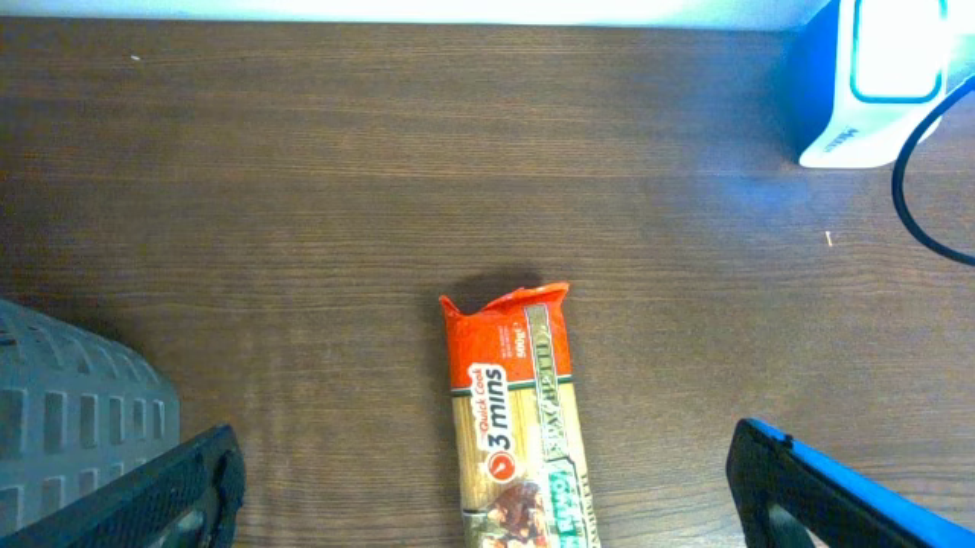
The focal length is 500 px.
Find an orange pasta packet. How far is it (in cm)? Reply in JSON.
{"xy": [526, 497], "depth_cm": 31.1}
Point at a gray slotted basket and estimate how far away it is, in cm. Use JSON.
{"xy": [89, 404], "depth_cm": 23.2}
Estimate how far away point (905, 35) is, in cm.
37.1
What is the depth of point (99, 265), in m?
0.36
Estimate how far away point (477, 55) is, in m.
0.43
